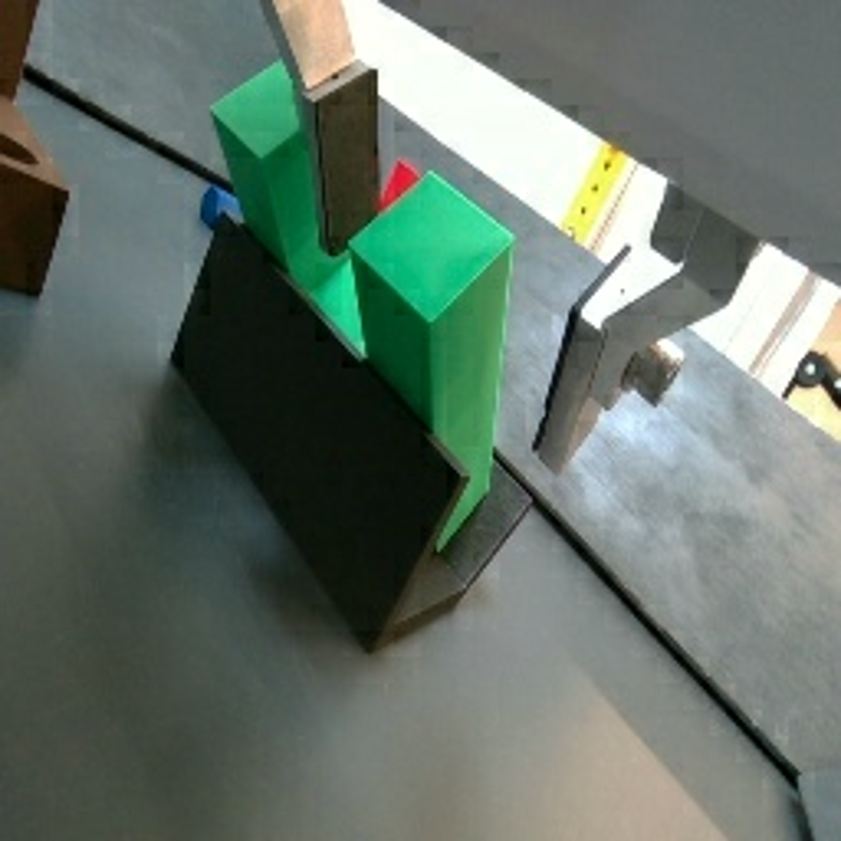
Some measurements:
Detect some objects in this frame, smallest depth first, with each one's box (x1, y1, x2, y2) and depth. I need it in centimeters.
- green U-shaped block: [352, 174, 512, 549]; 12.5 cm
- black angled holder: [174, 217, 532, 650]; 15.0 cm
- green U-shaped block: [210, 62, 365, 355]; 15.3 cm
- red block: [378, 161, 420, 210]; 32.7 cm
- blue block: [200, 187, 243, 230]; 36.2 cm
- yellow ruler: [558, 145, 631, 243]; 52.8 cm

